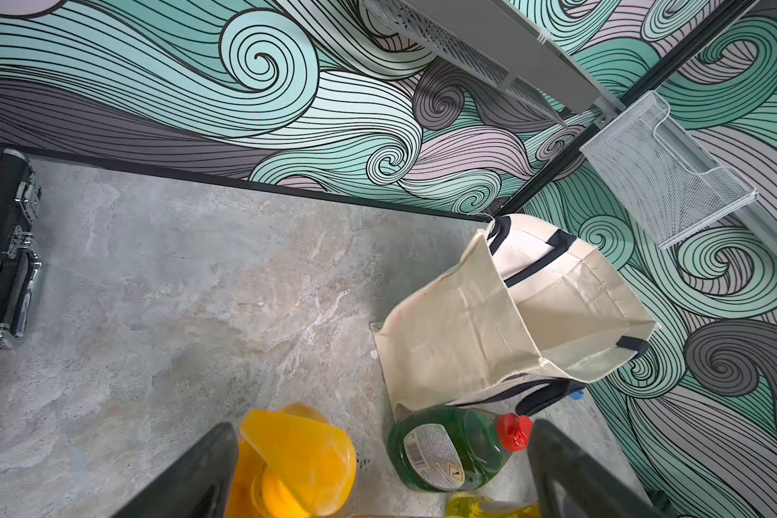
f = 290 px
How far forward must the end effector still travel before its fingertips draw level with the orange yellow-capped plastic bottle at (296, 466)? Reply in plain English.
The approach depth from the fingertips to the orange yellow-capped plastic bottle at (296, 466) is about 0.9 cm.
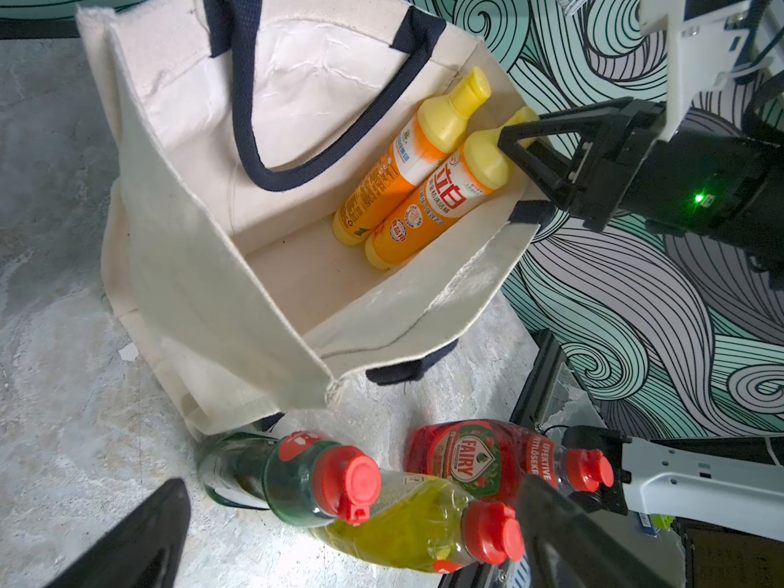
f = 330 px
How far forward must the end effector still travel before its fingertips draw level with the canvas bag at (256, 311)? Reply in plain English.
The approach depth from the fingertips to the canvas bag at (256, 311) is about 4.6 cm.
